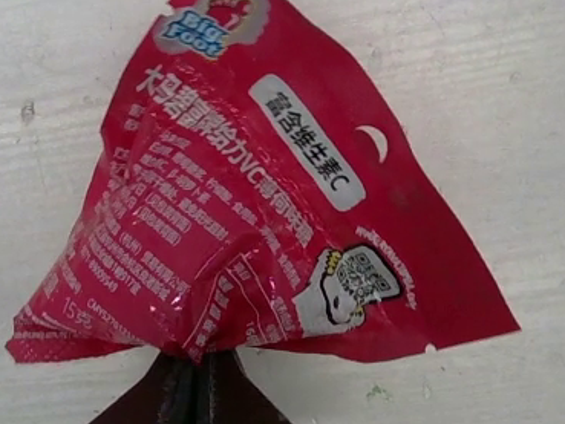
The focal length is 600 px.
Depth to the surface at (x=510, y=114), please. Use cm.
Estimated at 14.4 centimetres.

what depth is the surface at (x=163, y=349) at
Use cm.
About 11.8 centimetres from the camera.

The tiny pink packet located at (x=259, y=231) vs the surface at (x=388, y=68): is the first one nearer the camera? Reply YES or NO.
YES

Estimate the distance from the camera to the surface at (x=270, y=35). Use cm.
Its depth is about 12.4 centimetres.

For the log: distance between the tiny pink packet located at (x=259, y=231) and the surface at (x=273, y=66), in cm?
About 3.4 centimetres, straight-line.

